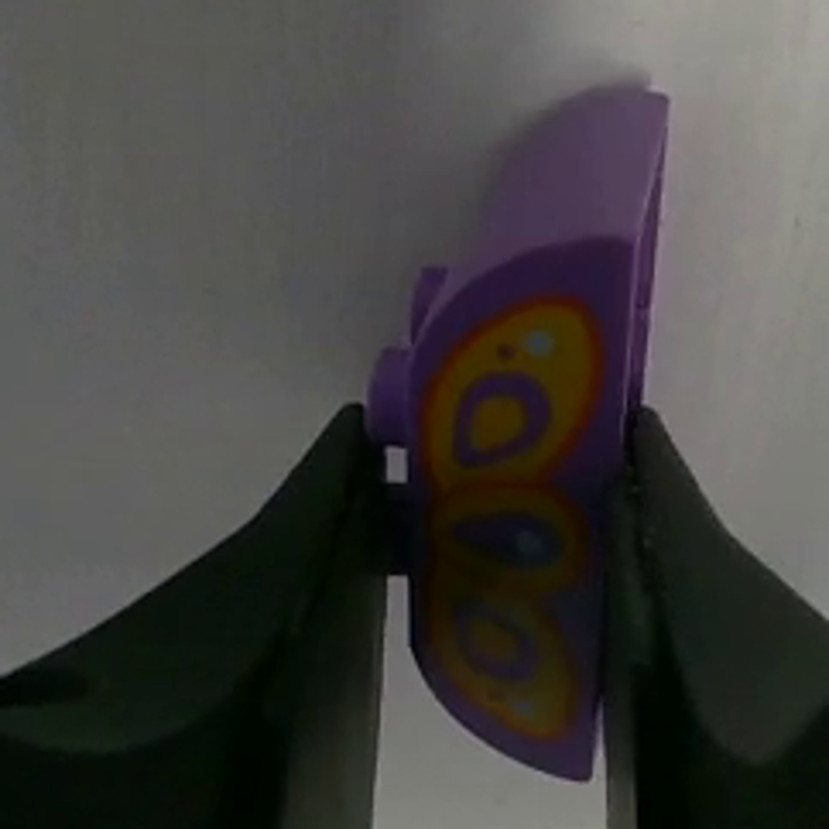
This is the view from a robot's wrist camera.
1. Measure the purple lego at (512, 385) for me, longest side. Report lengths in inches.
2.4 in
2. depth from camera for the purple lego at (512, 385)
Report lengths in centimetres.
11.9 cm
